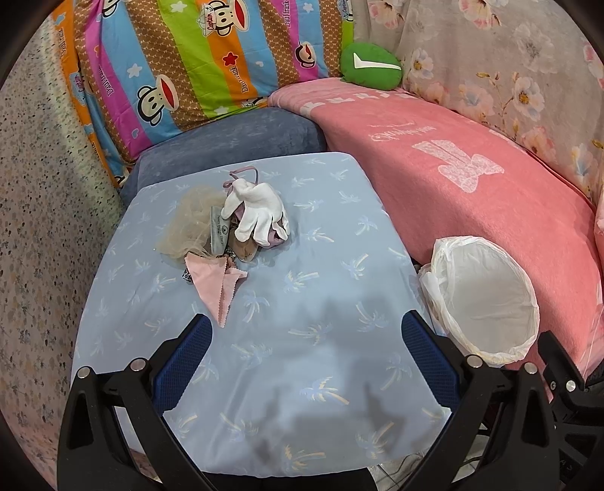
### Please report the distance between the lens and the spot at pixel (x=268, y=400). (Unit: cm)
approximately 23.9 centimetres

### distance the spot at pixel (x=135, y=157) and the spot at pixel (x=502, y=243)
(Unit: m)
approximately 1.316 metres

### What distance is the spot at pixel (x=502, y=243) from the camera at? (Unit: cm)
approximately 33.7 centimetres

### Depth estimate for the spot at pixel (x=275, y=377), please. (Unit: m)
approximately 0.259 metres

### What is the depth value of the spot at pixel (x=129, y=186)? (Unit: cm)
approximately 79.3 centimetres

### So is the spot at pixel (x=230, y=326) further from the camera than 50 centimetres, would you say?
nope

